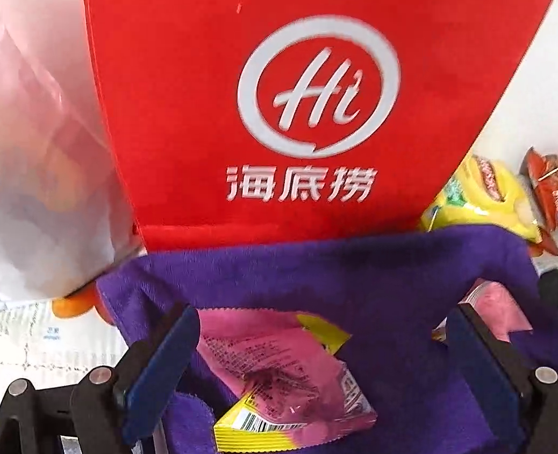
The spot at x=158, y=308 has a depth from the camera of 20.9 centimeters.
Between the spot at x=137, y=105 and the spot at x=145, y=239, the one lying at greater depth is the spot at x=145, y=239.
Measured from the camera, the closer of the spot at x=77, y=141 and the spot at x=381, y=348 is the spot at x=77, y=141.
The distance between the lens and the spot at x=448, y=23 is 12.2 centimeters.
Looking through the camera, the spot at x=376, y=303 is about 24.8 centimeters away.
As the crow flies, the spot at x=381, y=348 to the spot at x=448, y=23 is 21.7 centimeters.
